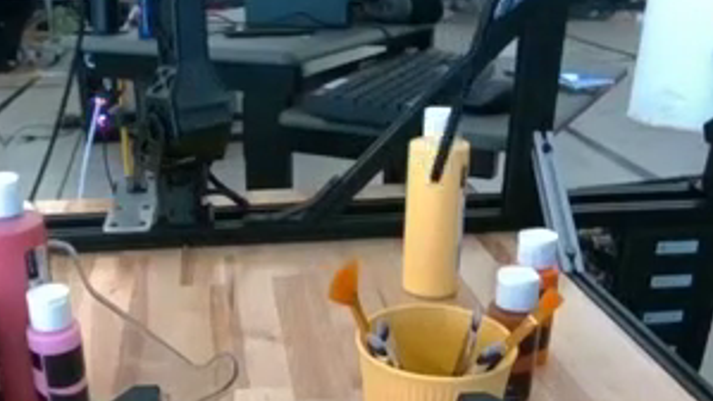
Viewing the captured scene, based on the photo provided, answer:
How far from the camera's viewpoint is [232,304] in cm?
69.4

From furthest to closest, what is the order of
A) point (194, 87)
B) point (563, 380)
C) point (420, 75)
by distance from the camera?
point (420, 75) > point (194, 87) > point (563, 380)

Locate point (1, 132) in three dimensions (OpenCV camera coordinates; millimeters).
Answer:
(-1871, -368, 3905)

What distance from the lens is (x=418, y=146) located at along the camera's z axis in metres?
0.695

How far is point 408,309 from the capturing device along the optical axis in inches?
17.33

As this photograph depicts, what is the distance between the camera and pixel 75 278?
2.420 feet

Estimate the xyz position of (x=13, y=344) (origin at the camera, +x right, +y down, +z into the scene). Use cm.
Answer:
(-23.4, 9.7, 49.3)

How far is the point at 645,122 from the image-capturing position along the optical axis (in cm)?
414.6

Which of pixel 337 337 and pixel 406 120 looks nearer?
pixel 337 337

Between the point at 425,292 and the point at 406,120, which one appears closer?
the point at 425,292

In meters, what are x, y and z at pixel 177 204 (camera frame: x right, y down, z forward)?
(-0.192, 0.004, 0.815)

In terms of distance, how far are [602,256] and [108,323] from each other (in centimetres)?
57.0

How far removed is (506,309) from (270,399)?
178mm

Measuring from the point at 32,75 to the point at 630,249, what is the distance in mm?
4701

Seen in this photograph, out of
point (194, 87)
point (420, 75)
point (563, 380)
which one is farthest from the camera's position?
point (420, 75)

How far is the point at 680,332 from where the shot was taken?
985 mm

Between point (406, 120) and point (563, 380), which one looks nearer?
point (563, 380)

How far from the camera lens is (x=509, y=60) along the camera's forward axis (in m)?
0.898

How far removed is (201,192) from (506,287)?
0.401 m

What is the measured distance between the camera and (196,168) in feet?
2.629

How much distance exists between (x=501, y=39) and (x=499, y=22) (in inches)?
0.67

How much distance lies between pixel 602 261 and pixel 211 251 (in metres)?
0.450

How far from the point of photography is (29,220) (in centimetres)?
48.4
